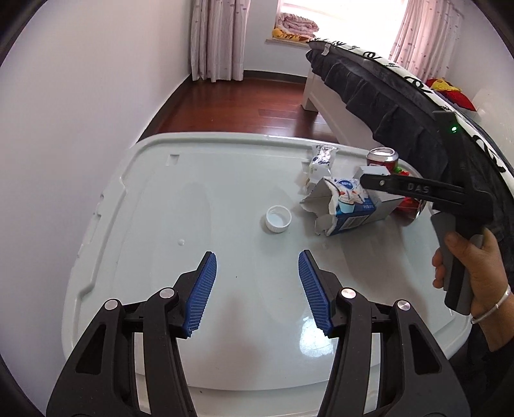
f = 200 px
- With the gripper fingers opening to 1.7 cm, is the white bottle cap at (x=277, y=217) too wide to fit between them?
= yep
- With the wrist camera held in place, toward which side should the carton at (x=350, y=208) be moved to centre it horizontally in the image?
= left
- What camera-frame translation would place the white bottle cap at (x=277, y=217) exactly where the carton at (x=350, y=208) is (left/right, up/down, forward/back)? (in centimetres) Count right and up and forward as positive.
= [8.3, 1.2, -4.1]
